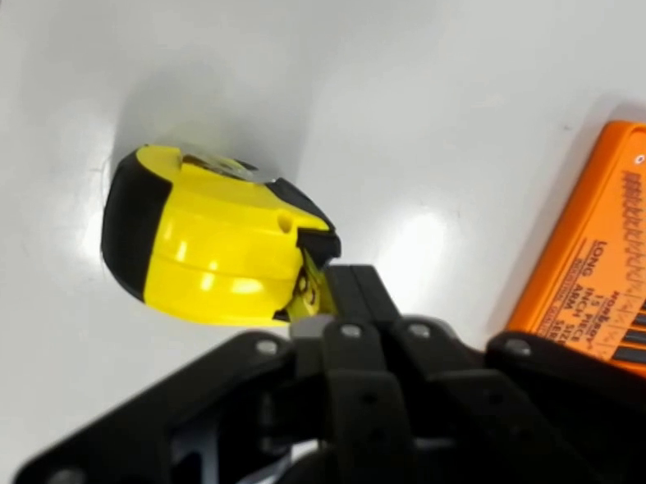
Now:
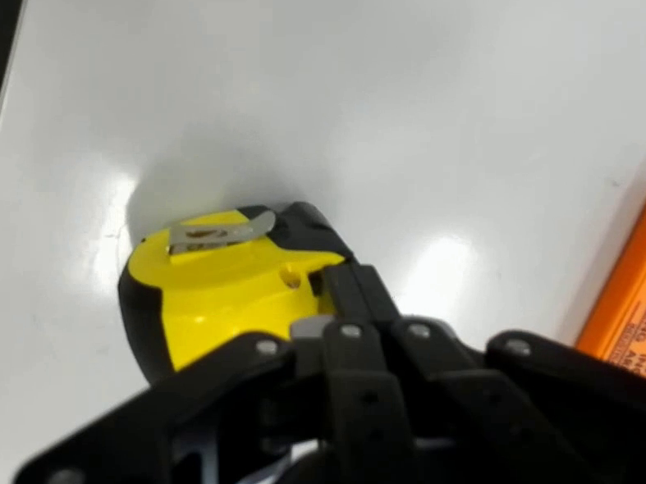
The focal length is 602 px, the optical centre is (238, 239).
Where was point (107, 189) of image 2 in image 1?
[92, 124]
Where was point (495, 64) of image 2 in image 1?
[454, 11]
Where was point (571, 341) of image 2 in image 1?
[527, 278]
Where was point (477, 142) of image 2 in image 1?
[438, 85]
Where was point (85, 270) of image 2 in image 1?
[72, 201]
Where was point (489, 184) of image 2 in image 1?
[449, 126]
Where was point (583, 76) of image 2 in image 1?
[536, 24]
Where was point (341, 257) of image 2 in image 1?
moved
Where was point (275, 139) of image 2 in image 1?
[249, 79]
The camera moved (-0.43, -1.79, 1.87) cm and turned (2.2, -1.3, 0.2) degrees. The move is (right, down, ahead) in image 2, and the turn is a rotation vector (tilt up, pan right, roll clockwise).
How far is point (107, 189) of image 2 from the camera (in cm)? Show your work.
In image 1: (92, 124)
Lens distortion: small
Corrected for the turn = (92, 124) rotated by (-2.2, 1.3, -0.2) degrees = (107, 149)
Parallax in y = 149 - 189 = -40 px
Pixels from centre = 149 - 239 = -90 px
Depth = (focal length × move down - pixels from centre × move ahead) / parallax = (602 × (-1.79) - (-90) × 1.87) / (-40) = (-1077.58 - (-168.3)) / (-40) = -909.28 / (-40) = 22.7 cm
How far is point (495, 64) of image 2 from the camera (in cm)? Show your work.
In image 1: (454, 11)
Lens distortion: small
Corrected for the turn = (454, 11) rotated by (-2.2, 1.3, -0.2) degrees = (466, 35)
Parallax in x = 466 - 495 = -29 px
Pixels from centre = 466 - 238 = 228 px
Depth = (focal length × move right - pixels from centre × move ahead) / parallax = (602 × (-0.43) - 228 × 1.87) / (-29) = (-258.86 - 426.36) / (-29) = -685.22 / (-29) = 23.6 cm
